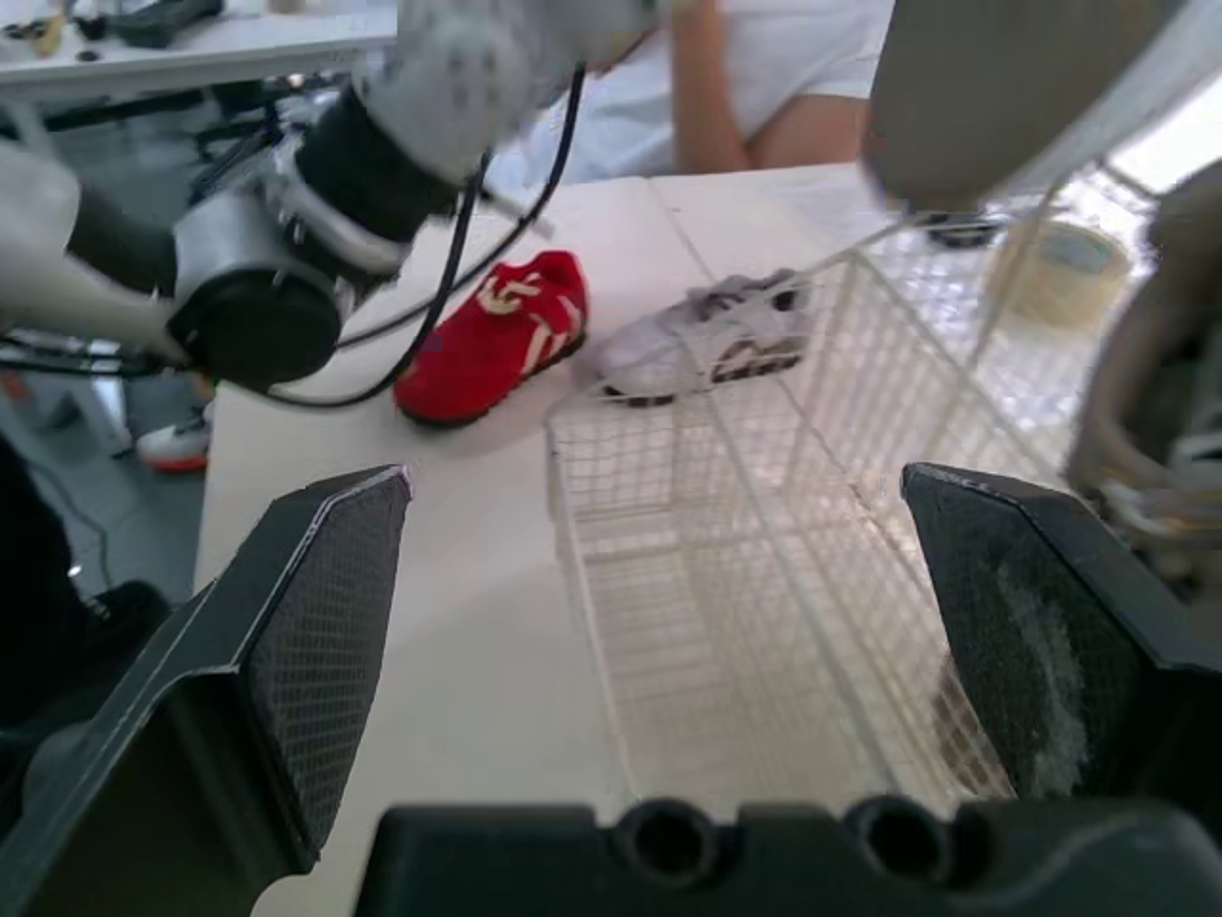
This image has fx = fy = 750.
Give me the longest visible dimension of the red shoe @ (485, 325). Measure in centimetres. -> ~15.7 centimetres
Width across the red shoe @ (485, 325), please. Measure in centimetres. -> ~6.9 centimetres
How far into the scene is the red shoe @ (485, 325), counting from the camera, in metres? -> ~0.489 metres
